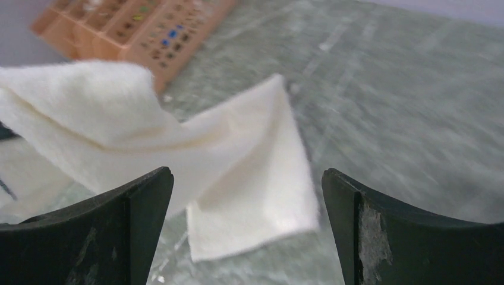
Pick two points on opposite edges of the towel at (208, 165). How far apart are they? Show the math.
Real size ≈ 23.5 cm
Edges: (36, 152), (310, 173)
Size in the image = √((310 - 36)² + (173 - 152)²) = 275 px
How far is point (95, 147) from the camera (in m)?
0.167
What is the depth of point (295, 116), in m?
0.322
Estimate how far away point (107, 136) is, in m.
0.167
